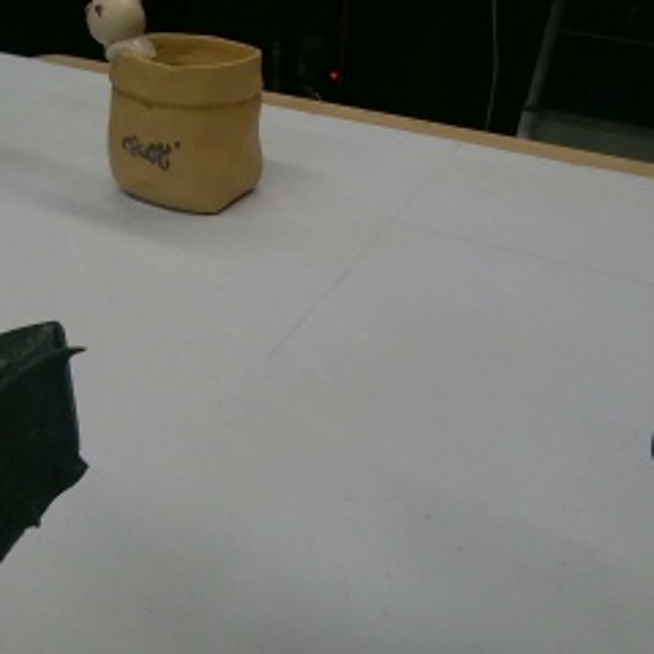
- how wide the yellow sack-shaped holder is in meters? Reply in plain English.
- For the yellow sack-shaped holder, the width is 0.077 m.
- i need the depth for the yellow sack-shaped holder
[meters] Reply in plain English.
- The image puts the yellow sack-shaped holder at a depth of 0.301 m.
